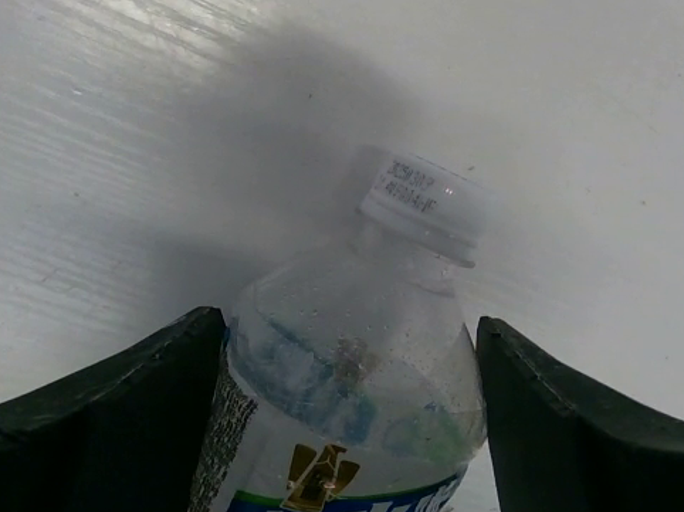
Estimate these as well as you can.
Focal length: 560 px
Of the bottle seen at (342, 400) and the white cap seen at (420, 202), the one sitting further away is the white cap.
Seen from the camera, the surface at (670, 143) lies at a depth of 17.8 cm.
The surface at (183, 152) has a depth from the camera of 15.5 cm.
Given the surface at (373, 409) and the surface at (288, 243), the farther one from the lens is the surface at (288, 243).
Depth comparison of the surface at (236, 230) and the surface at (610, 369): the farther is the surface at (610, 369).
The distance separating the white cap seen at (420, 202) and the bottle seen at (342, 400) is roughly 7.1 cm.
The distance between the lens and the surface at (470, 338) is 18.3 cm.
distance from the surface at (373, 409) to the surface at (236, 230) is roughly 7.0 cm
